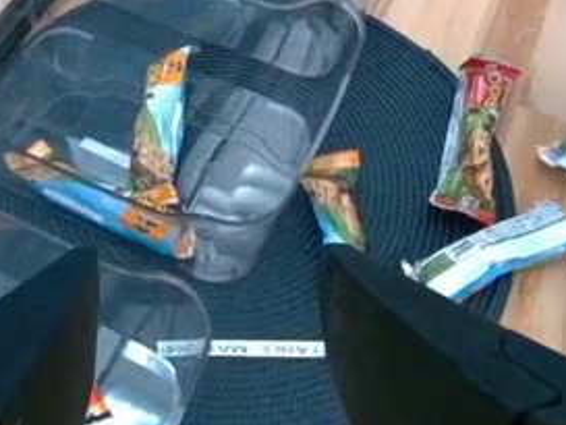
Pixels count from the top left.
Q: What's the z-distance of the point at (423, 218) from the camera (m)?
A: 0.46
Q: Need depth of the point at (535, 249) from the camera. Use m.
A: 0.43
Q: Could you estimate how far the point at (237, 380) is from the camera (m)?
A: 0.40
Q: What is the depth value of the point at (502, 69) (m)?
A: 0.50
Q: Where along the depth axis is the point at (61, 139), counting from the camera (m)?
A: 0.45
